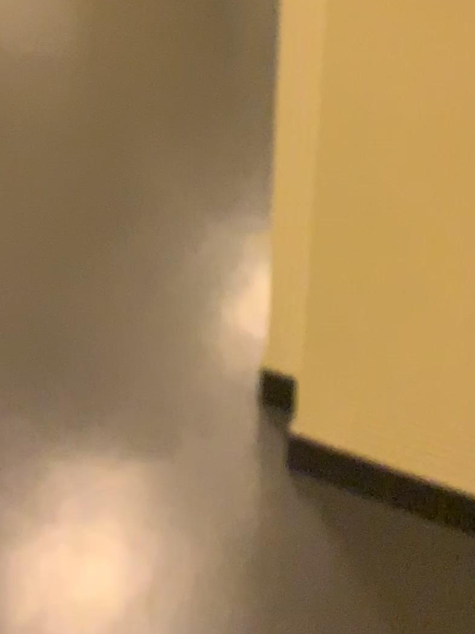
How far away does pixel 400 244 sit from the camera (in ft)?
4.88

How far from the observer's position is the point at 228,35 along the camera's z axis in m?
3.68

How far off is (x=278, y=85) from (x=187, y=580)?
83 cm

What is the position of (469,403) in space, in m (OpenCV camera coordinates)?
(0.37, 0.14, 1.60)

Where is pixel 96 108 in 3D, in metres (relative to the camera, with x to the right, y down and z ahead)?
(-0.46, -0.67, 3.15)

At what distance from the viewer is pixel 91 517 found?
1.81 meters

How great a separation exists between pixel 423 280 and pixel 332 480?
1.62 ft

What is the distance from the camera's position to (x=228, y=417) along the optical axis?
2.02 metres

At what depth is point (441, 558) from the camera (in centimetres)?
174

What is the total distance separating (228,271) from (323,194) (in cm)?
94

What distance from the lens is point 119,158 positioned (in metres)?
2.88

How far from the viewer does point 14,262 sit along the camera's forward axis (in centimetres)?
243

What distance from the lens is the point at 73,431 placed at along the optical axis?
6.50ft

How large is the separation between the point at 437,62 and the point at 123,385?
105cm

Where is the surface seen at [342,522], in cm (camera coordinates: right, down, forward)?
(19, 36, 180)

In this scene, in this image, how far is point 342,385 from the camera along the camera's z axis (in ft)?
5.58
